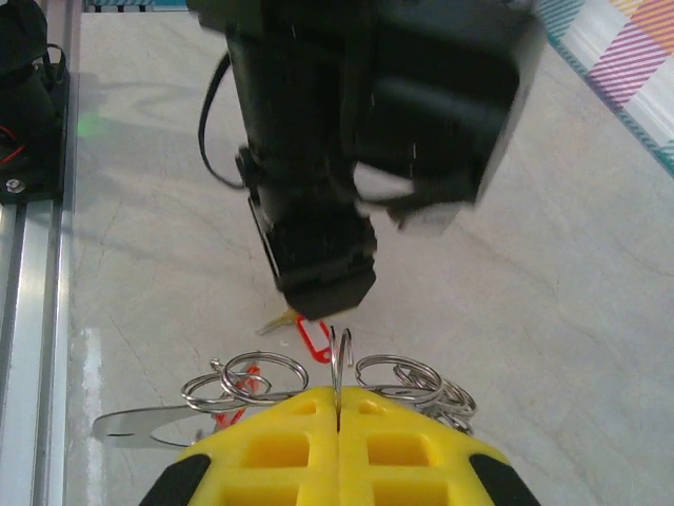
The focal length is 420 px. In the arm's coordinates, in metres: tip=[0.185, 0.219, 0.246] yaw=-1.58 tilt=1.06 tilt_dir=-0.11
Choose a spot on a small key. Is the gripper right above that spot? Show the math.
Small key: pixel (284, 322)
Spot straight below the gripper: (277, 490)
Offset right in the image ≈ -0.002 m
Offset up in the image ≈ 0.126 m
Image right, in the arm's axes = (cos(yaw), sin(yaw)) = (cos(-1.58), sin(-1.58)) = (-0.009, -1.000)
Image up, in the arm's axes = (-sin(yaw), cos(yaw)) = (1.000, -0.009)
Move = offset right × image right + offset up × image up = -0.002 × (-0.009, -1.000) + 0.126 × (1.000, -0.009) = (0.126, 0.001) m
Target = tip + move = (0.185, 0.219) + (0.126, 0.001) = (0.311, 0.220) m
Distance to move = √(0.126² + 0.001²) = 0.126 m
Lined up (within 0.02 m)? 0.126 ≥ 0.02, so no
